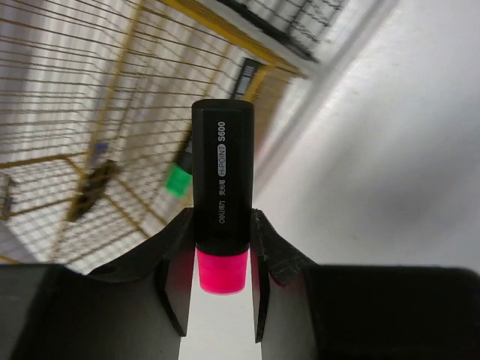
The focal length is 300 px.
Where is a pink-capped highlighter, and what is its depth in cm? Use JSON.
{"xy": [222, 123], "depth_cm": 11.3}
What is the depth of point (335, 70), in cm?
26.7
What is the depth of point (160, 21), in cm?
32.3
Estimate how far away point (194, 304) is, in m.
0.413
